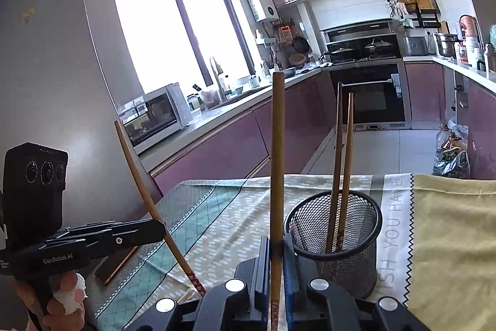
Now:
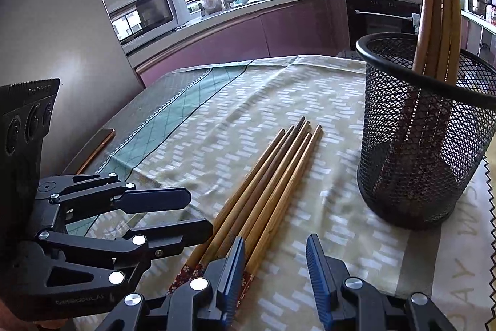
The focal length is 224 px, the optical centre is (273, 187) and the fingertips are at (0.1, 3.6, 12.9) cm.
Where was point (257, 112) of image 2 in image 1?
[249, 235]
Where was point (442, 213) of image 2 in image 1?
[363, 294]
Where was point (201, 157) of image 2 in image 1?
[214, 269]
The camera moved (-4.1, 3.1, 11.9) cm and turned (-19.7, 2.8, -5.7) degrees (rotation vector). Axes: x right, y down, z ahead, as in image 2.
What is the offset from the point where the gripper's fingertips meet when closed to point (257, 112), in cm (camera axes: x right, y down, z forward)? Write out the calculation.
Match in image 1: (249, 235)
Lens distortion: too large to triangulate
Depth ≈ 23.9 cm
Right of the camera ≈ -1.8 cm
Down from the camera ≈ -8.3 cm
Offset = (right, down, depth) - fingertips = (-1.8, -8.3, 23.9) - (0.1, 3.6, 12.9) = (-1.9, -11.9, 11.0) cm
Between the fingers? no
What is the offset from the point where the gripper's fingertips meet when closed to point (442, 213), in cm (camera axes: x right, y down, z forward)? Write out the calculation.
Match in image 1: (363, 294)
Lens distortion: too large to triangulate
Depth ≈ 11.1 cm
Right of the camera ≈ 10.6 cm
Down from the camera ≈ 1.6 cm
Offset = (right, down, depth) - fingertips = (10.6, 1.6, 11.1) - (0.1, 3.6, 12.9) = (10.5, -2.0, -1.8) cm
Between the fingers? no
